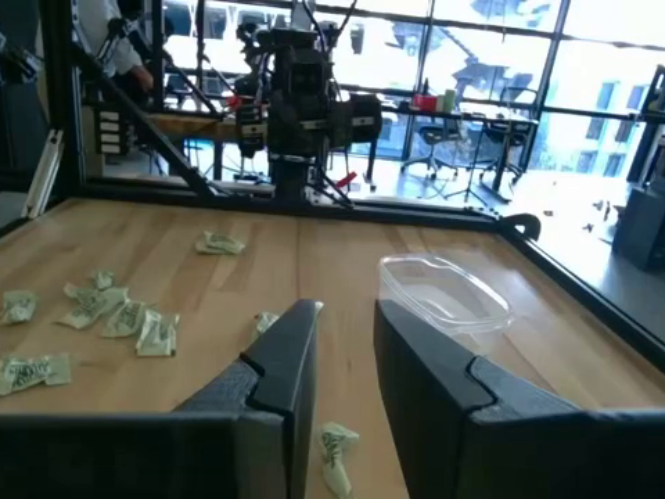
- Estimate the camera's range to the spot at pixel 651,251. A rough figure will do.
- 306 cm
- Is the spot at pixel 28,337 in excess of 70 cm from the lens?
- no
- The spot at pixel 85,251 vs the spot at pixel 658,258, which is nearer the lens?
- the spot at pixel 85,251
- What distance is the spot at pixel 568,325 from the camera at? A rough figure will do.
- 51 cm
- Tell me which of the spot at pixel 376,67 and the spot at pixel 262,243 sits nearer to the lens.
- the spot at pixel 262,243
- What is the true 3D distance from the spot at pixel 651,251 to the spot at pixel 376,67? A rough figure will do.
- 275 cm
